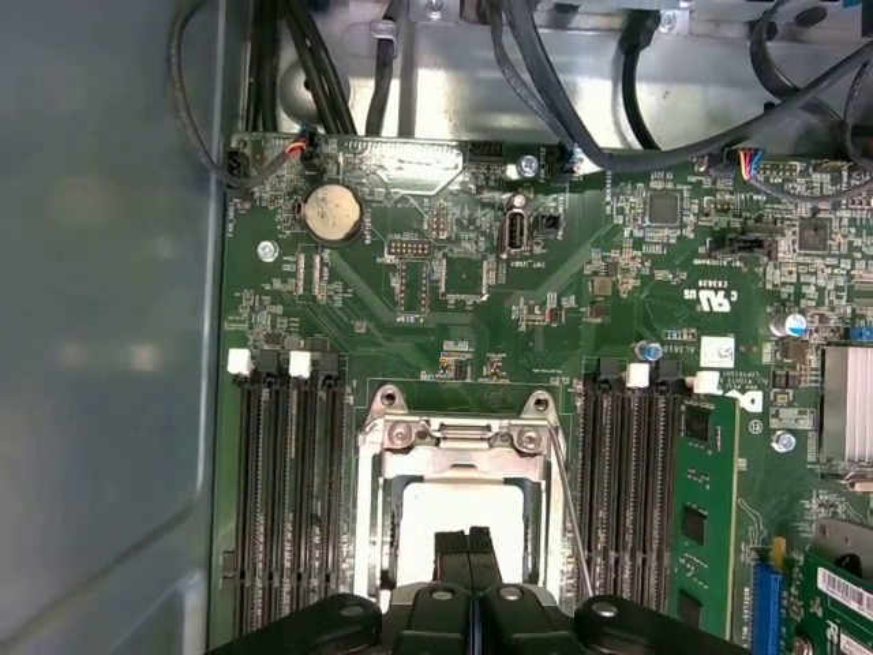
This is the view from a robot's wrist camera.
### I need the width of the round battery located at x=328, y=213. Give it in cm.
2.1 centimetres

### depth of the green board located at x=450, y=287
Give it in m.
0.199 metres

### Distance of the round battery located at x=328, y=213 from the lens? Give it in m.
0.193 metres

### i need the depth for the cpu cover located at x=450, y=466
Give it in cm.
19.1 centimetres

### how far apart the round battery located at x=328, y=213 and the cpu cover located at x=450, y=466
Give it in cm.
9.9 centimetres

